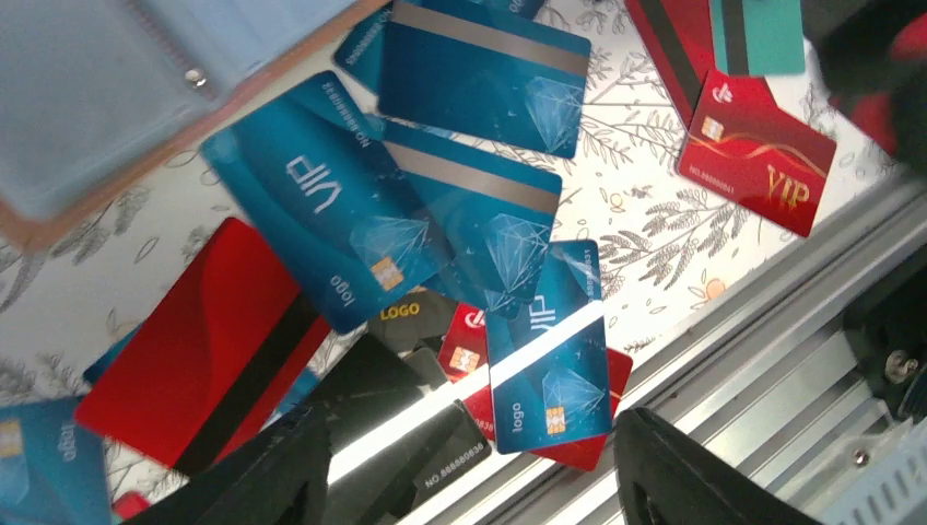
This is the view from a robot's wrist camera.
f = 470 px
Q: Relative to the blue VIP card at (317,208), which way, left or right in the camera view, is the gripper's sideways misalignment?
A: right
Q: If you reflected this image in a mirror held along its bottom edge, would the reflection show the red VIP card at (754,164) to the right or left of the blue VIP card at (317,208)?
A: right
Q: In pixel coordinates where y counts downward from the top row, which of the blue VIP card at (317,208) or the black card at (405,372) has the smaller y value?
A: the blue VIP card
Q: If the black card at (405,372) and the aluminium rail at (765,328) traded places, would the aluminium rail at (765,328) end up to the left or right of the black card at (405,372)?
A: left
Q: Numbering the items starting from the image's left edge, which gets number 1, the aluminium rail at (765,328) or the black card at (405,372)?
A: the black card
